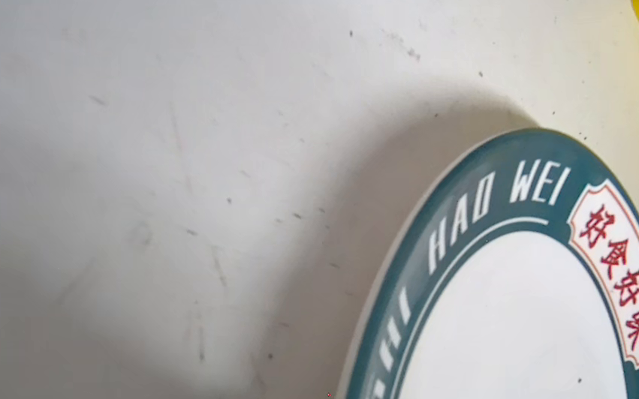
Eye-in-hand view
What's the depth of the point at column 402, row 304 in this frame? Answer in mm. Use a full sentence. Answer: Along the camera's viewing axis, the point at column 402, row 304 is 91 mm out.
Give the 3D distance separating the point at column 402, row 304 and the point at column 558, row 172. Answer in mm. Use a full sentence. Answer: From the point at column 402, row 304 to the point at column 558, row 172 it is 74 mm.
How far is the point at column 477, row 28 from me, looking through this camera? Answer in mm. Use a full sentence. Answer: In this image, the depth of the point at column 477, row 28 is roughly 150 mm.
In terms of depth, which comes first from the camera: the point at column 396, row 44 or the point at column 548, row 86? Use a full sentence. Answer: Comparing the point at column 396, row 44 with the point at column 548, row 86, the nearer to the camera is the point at column 396, row 44.
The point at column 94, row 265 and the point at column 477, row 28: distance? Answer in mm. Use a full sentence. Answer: Measured in 3D, the distance from the point at column 94, row 265 to the point at column 477, row 28 is 121 mm.
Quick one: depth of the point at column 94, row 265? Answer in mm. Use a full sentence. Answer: The point at column 94, row 265 lies at roughly 74 mm from the camera.
